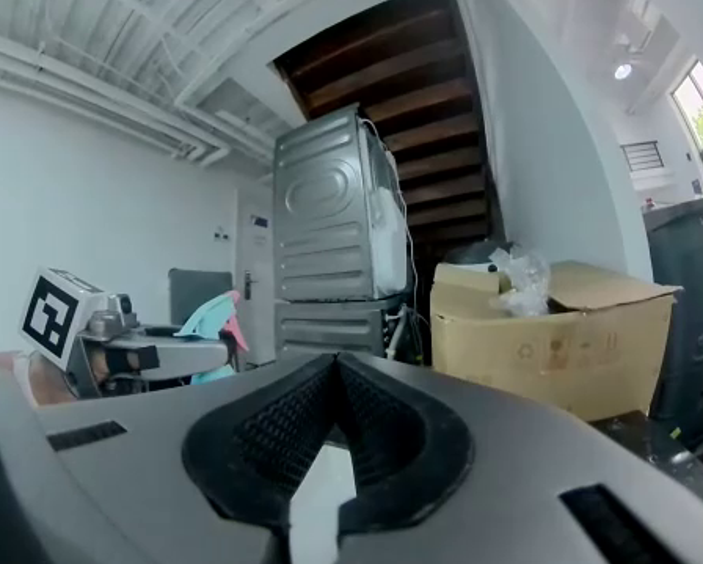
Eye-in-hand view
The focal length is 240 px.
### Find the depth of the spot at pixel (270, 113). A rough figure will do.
Approximately 1.79m.

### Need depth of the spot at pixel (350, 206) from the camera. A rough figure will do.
Looks like 0.88m.

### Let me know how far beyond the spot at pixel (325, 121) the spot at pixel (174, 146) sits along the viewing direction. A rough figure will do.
Roughly 0.73m farther from the camera.

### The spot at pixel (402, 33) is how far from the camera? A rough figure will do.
Around 0.95m.

